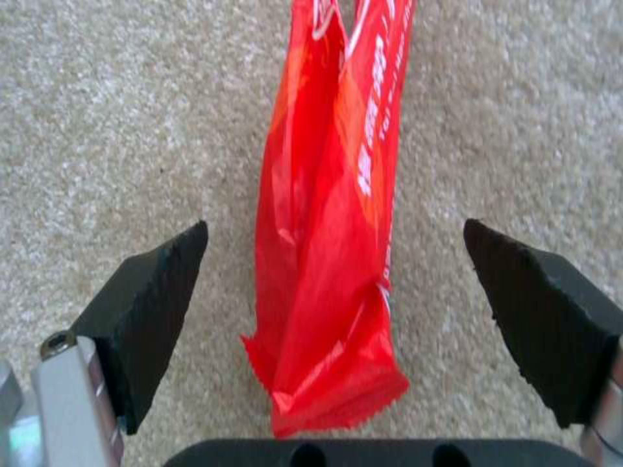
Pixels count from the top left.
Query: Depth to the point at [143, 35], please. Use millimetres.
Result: 175 mm
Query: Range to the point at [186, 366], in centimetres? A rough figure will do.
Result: 14 cm
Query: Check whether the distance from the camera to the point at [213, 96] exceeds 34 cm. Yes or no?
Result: No
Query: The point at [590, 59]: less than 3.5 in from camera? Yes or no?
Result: No
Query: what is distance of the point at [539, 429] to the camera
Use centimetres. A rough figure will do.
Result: 13 cm
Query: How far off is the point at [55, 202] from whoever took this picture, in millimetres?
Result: 164 mm
